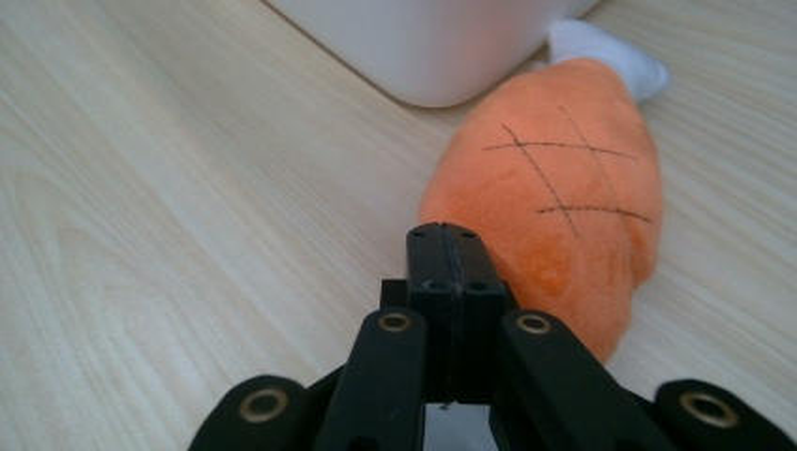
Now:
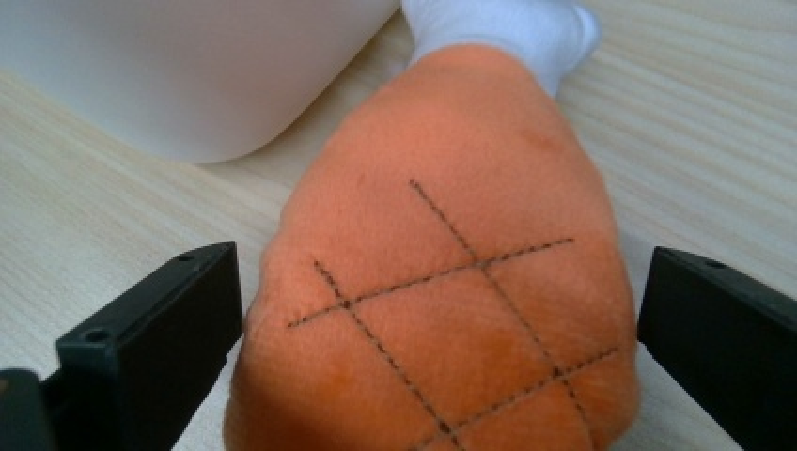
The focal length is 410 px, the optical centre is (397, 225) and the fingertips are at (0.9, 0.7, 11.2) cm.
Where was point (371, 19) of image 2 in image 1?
[530, 43]
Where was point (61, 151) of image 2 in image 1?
[320, 93]
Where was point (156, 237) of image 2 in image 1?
[380, 149]
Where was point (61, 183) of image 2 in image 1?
[319, 110]
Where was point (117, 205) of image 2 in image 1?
[355, 128]
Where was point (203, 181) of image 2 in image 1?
[411, 121]
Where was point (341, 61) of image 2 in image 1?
[511, 64]
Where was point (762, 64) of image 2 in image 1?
out of view
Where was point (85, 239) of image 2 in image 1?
[333, 144]
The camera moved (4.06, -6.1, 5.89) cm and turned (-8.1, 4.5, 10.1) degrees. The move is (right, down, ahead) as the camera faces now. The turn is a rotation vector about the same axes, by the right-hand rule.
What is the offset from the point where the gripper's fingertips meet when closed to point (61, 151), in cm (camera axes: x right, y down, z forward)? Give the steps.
Match in image 1: (320, 93)
Lens distortion: small
Corrected for the turn = (320, 93) rotated by (8.1, -4.5, -10.1) degrees = (252, 42)
Shift in x = 252 - 61 = 191 px
Pixels from centre = 252 - 397 = -145 px
Depth = (focal length · move right - pixels from centre · move ahead) / shift = (410 · 4.06 - (-145) · 5.89) / 191 = (1664.6 - (-854.05)) / 191 = 2518.65 / 191 = 13.2 cm
Right of the camera ≈ -11.0 cm
Down from the camera ≈ -2.4 cm
Offset = (right, down, depth) - fingertips = (-11.0, -2.4, 13.2) - (0.9, 0.7, 11.2) = (-11.9, -3.1, 2.0) cm
Between the fingers? no
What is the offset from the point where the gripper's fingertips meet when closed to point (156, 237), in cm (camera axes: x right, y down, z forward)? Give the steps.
Match in image 1: (380, 149)
Lens distortion: small
Corrected for the turn = (380, 149) rotated by (8.1, -4.5, -10.1) degrees = (328, 94)
Shift in x = 328 - 156 = 172 px
Pixels from centre = 328 - 397 = -69 px
Depth = (focal length · move right - pixels from centre · move ahead) / shift = (410 · 4.06 - (-69) · 5.89) / 172 = (1664.6 - (-406.41)) / 172 = 2071.01 / 172 = 12.0 cm
Right of the camera = (x - centre x) · depth / focal length = (156 - 397) · 12.0 / 410 = -7.1 cm
Down from the camera = (y - centre y) · depth / focal length = (237 - 225) · 12.0 / 410 = 0.4 cm
Offset = (right, down, depth) - fingertips = (-7.1, 0.4, 12.0) - (0.9, 0.7, 11.2) = (-8.0, -0.3, 0.8) cm
Between the fingers? no
